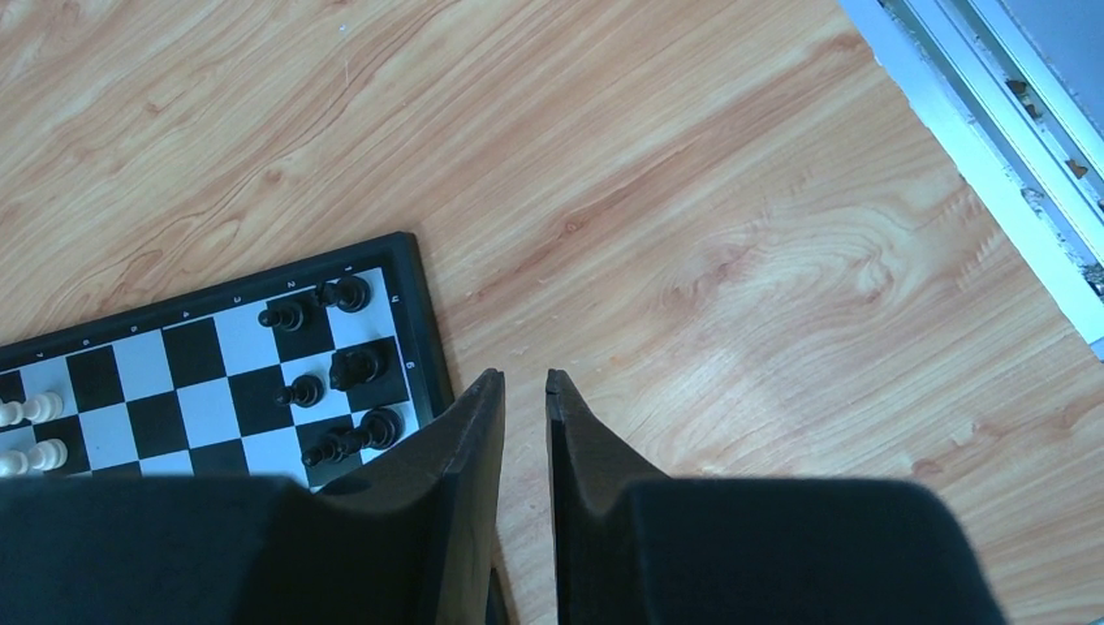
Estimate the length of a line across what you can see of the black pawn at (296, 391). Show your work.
Physical size ≈ 2.1 cm
Edge pixels: (276, 391), (323, 391)
Apparent size = 323 - 276 = 47 px
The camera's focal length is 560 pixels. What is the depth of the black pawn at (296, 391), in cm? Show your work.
Depth = focal length × physical size / apparent size = 560 × 2.1 / 47 = 25.0 cm
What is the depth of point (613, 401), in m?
0.26
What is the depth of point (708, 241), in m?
0.25
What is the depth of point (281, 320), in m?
0.26
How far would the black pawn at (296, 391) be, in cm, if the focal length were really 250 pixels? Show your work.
Depth = focal length × physical size / apparent size = 250 × 2.1 / 47 = 11.2 cm
